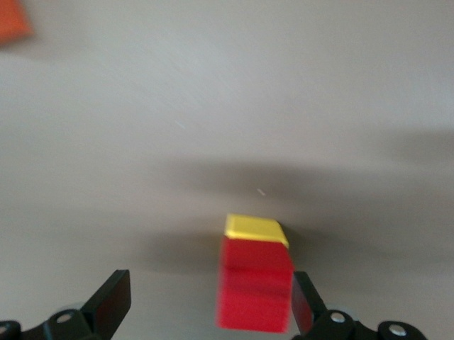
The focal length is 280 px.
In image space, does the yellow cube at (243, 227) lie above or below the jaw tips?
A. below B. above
B.
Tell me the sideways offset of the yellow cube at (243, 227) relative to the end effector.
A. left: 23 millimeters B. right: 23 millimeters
B.
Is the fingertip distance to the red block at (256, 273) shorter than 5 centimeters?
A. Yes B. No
A.
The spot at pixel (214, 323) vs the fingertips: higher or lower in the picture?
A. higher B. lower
B.
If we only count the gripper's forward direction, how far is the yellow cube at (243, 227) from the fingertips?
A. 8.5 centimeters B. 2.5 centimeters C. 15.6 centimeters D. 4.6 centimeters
A.
